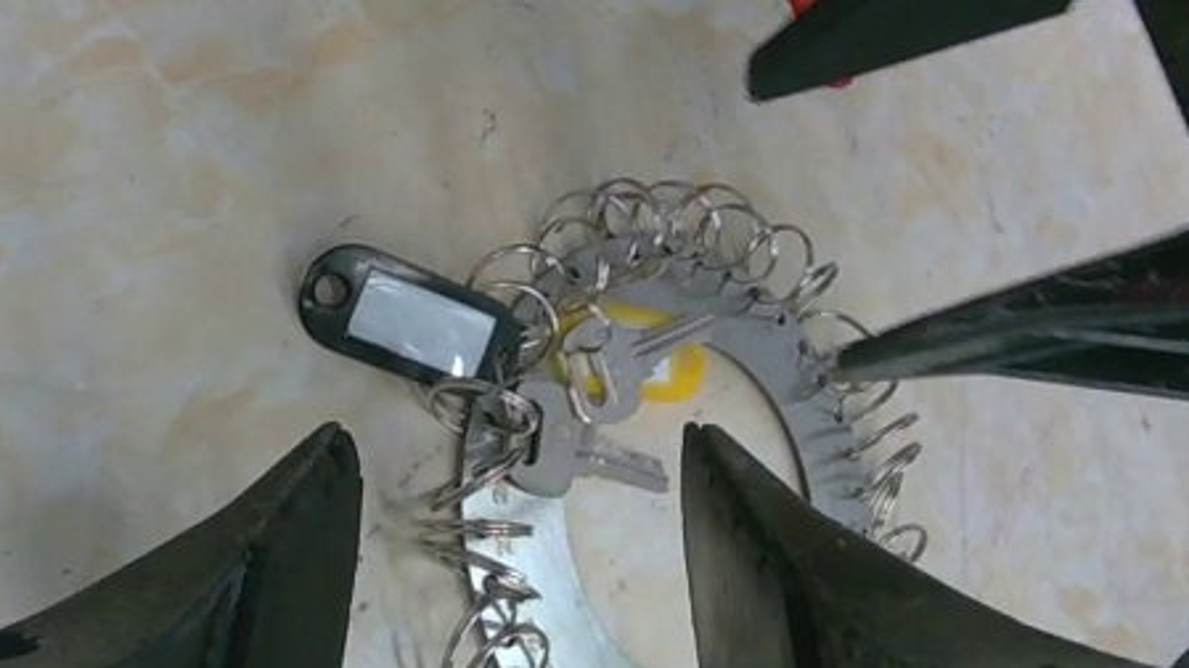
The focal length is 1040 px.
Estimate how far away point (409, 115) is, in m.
0.231
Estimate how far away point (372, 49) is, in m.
0.229
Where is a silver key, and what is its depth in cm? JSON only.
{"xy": [570, 451], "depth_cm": 23.6}
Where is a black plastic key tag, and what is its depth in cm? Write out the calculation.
Location: (372, 306)
Opposite edges: (306, 281), (512, 363)
Apparent size = √((512 − 306)² + (363 − 281)²) = 222 px
True size ≈ 4.7 cm
Depth = focal length × true size ÷ apparent size = 1040 × 4.7 ÷ 222 = 22.0 cm
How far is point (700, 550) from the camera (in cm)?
13.1
